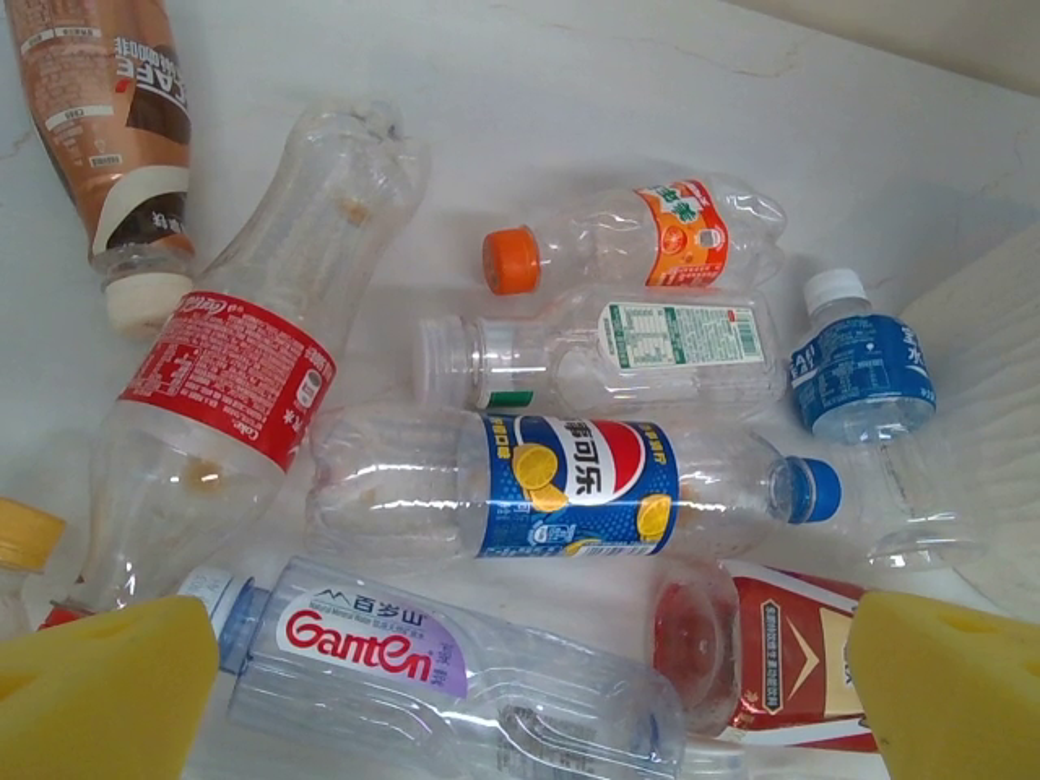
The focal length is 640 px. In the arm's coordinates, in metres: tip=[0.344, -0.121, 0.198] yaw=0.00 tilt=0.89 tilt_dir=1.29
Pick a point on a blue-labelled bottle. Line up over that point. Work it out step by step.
Blue-labelled bottle: at (862, 382)
Where the gripper would land: (403, 644)
Error right in the image ≈ 0.208 m
Error up in the image ≈ 0.115 m
Image right, in the arm's axes = (cos(yaw), sin(yaw)) = (cos(0.00), sin(0.00)) = (1.000, 0.000)
Image up, in the arm's axes = (-sin(yaw), cos(yaw)) = (0.000, 1.000)
Move = error right × image right + error up × image up = 0.208 × (1.000, 0.000) + 0.115 × (0.000, 1.000) = (0.208, 0.115) m
Target = tip + move = (0.344, -0.121) + (0.208, 0.115) = (0.552, -0.006) m
Length of the move = √(0.208² + 0.115²) = 0.238 m
Lined up before moving (within 0.02 m)? 0.238 ≥ 0.02, so no
